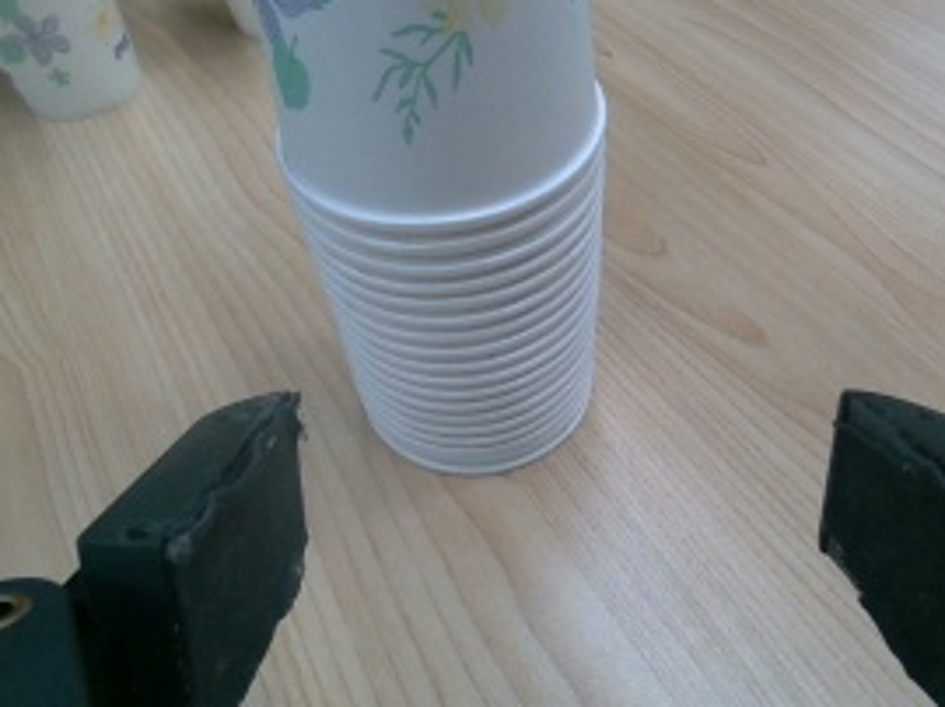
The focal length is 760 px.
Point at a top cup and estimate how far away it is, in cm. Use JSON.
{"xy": [435, 75], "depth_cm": 12.5}
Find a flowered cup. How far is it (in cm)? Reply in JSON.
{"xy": [47, 26], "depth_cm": 31.3}
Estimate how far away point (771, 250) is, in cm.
26.7
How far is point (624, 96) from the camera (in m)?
0.33
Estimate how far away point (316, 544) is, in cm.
21.1
